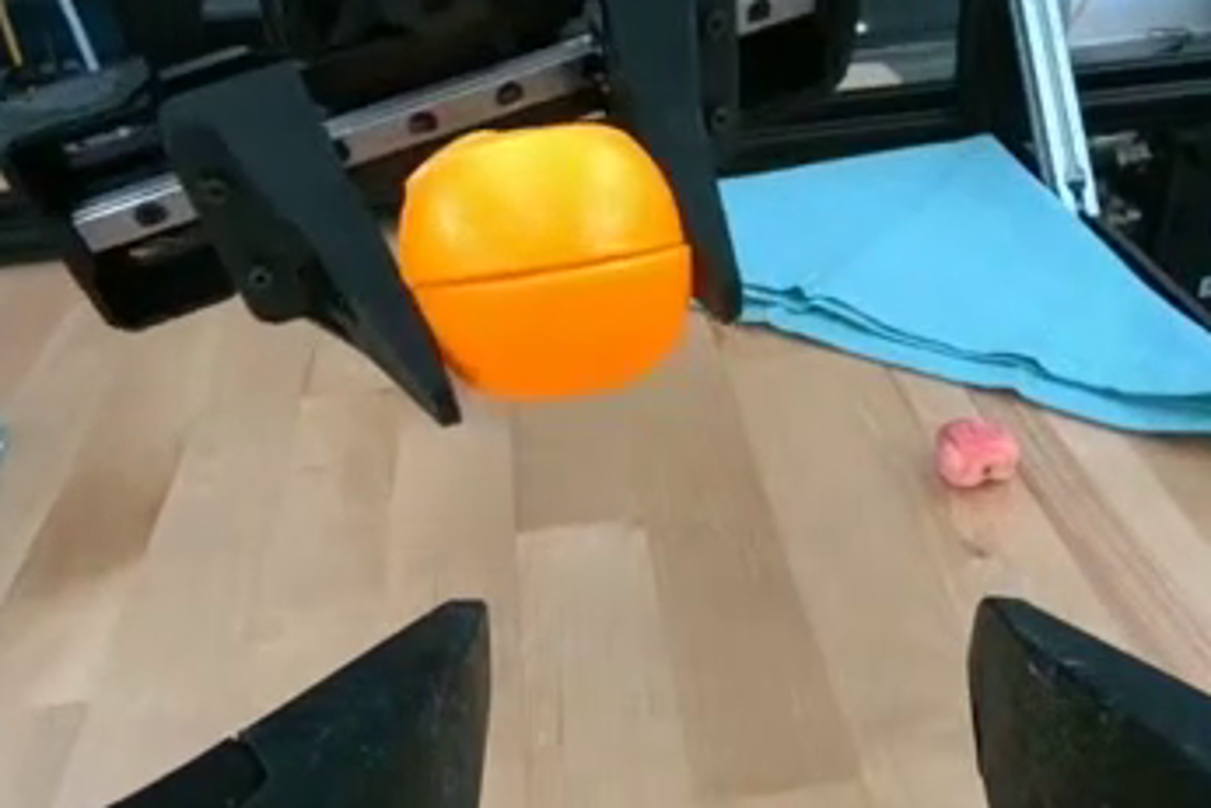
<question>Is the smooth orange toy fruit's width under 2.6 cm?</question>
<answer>Nope.</answer>
